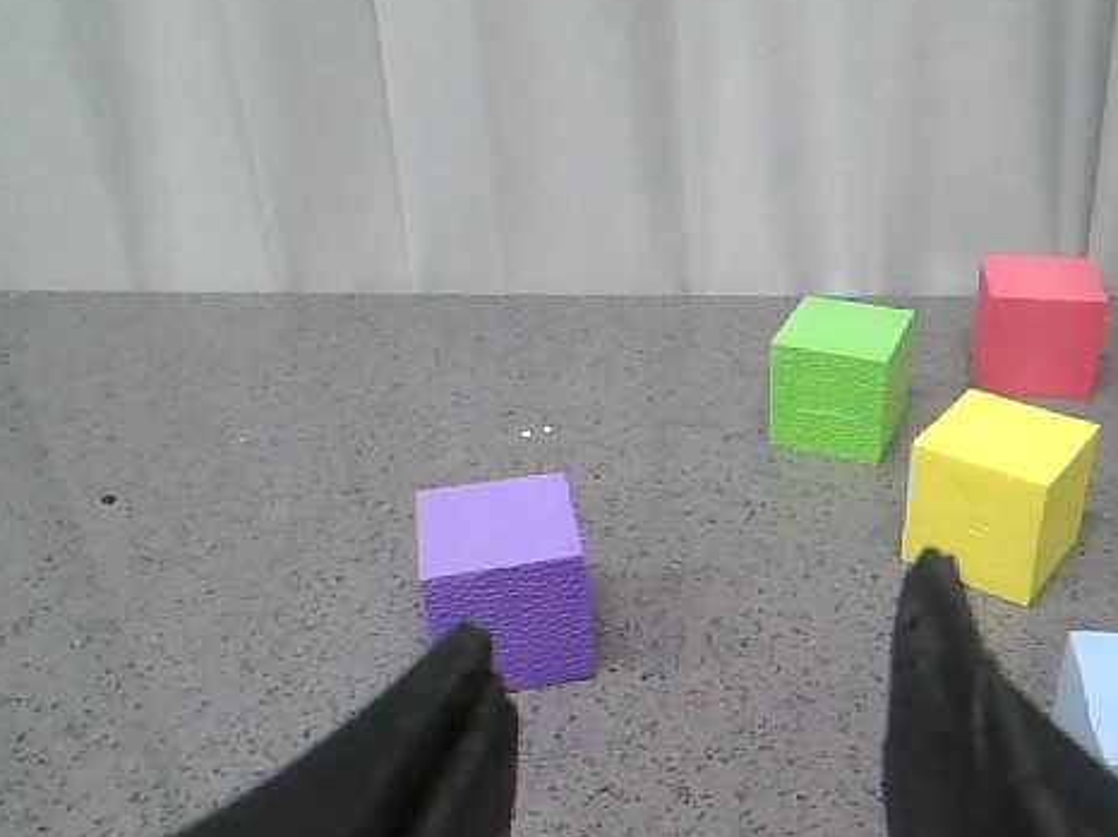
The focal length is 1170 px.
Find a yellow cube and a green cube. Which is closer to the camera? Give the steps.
Yellow cube: at (999, 466), depth ≈ 48.3 cm
Green cube: at (845, 356), depth ≈ 57.6 cm
Comparison: 48.3 < 57.6
Closer: yellow cube
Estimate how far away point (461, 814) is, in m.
0.10
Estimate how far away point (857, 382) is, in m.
0.58
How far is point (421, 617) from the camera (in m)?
0.50
